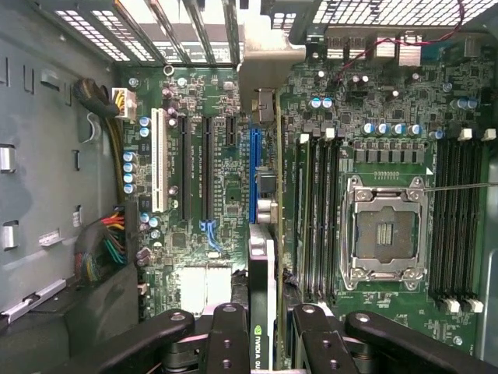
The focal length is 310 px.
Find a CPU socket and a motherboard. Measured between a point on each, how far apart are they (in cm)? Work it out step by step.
CPU socket: pixel (383, 218), depth ≈ 26.9 cm
Motherboard: pixel (383, 241), depth ≈ 27.1 cm
Offset in the image plane ≈ 2.0 cm
Depth offset = 27.1 - 26.9 = 0.2 cm
Total distance = √(offset in the image plane² + depth offset²) = √(2.0² + 0.2²) = 2.0 cm
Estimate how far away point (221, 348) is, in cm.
8.1
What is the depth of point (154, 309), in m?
0.277
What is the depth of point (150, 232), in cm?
27.2
